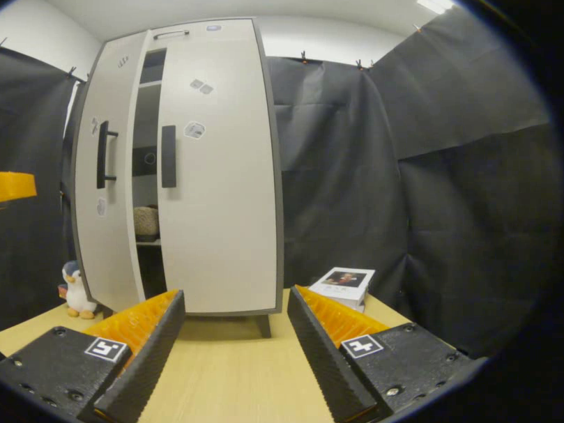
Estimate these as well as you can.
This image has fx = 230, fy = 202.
Checking: how far is the pale cabinet near (217, 177) from my camera right now in centimeters?
Answer:
43.9
Is the spot at (394, 318) in excess of 100 cm from the lens? (yes/no)
Answer:
no
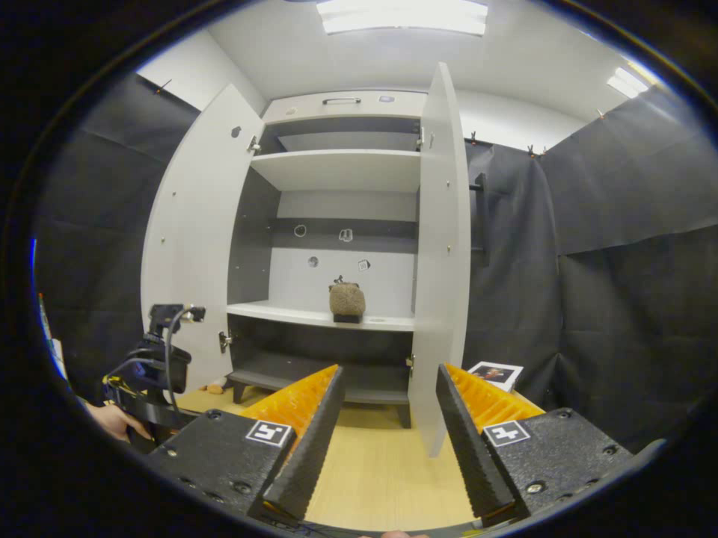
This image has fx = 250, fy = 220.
Checking: how far is the spot at (504, 254) from my camera right now in centimeters?
Answer:
96.7
Is the shoe cabinet near (335, 246) in excess of 53 cm from the lens? (yes/no)
Answer:
yes
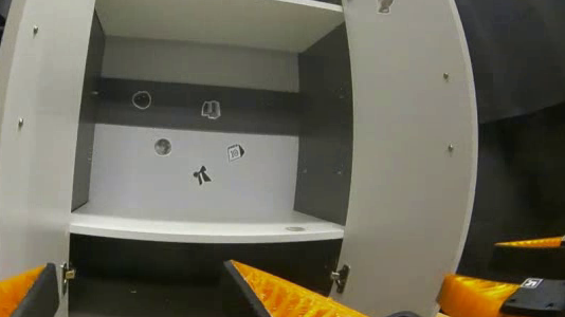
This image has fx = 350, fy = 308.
Checking: how far is the shoe cabinet near (208, 16) from my camera right now in centimeters?
Answer:
57.2
Is the spot at (106, 118) in excess of 40 cm from the lens? (yes/no)
Answer:
yes
